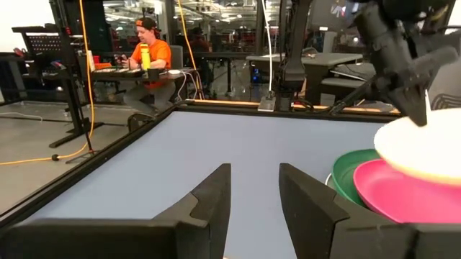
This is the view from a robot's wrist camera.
The left-right offset of the translucent green plate near (354, 158) with respect to the end effector is 20.7 centimetres right.
Seen from the wrist camera, the pink plate near (413, 201) is offset from the fingertips by 25.5 centimetres right.
Counting only the direction the gripper points, the pink plate near (413, 201) is ahead of the jaw tips by 18.7 centimetres.
The forward distance from the fingertips along the tool axis to the translucent green plate near (354, 158) is 27.7 centimetres.
